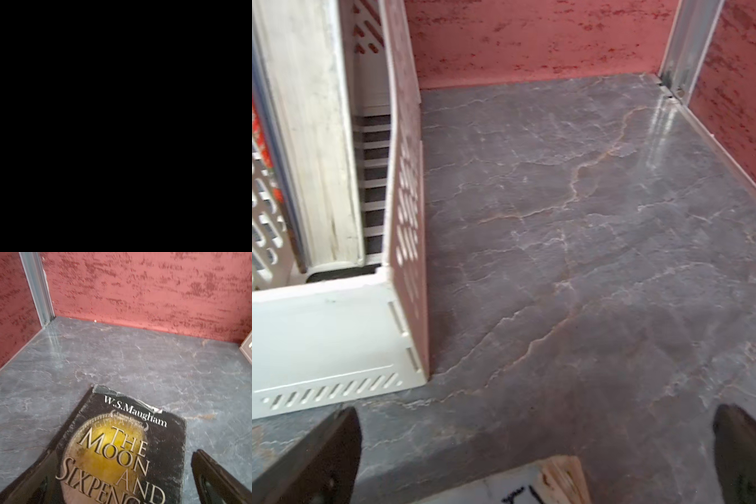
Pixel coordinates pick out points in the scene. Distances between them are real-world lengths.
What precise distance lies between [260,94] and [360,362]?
0.377 ft

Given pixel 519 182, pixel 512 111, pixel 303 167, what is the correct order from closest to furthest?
pixel 303 167, pixel 519 182, pixel 512 111

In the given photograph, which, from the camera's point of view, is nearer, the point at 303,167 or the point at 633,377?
the point at 303,167

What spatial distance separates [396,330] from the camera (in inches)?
6.46

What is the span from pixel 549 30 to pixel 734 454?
41.6cm

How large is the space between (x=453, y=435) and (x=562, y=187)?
0.607ft

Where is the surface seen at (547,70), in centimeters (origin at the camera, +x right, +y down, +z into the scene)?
(5.3, -20.4, 43.2)

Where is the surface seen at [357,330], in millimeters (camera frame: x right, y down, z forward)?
(-59, 29, 160)

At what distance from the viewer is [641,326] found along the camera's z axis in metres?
0.225

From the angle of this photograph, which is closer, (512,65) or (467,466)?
(467,466)

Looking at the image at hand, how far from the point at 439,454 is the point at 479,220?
145 millimetres

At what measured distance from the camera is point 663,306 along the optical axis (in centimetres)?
23.4

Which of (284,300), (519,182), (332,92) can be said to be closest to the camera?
(284,300)

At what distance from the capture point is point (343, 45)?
152 millimetres

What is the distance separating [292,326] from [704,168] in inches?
12.48

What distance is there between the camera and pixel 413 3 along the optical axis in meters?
0.361

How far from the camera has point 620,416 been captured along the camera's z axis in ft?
0.641

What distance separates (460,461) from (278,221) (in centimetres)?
16.2

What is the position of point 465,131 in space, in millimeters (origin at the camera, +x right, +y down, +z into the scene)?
(-35, -107, 349)

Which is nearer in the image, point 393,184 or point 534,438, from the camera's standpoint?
point 393,184

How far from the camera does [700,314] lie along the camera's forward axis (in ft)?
0.754

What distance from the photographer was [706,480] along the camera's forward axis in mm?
176

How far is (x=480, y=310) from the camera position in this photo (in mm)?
235
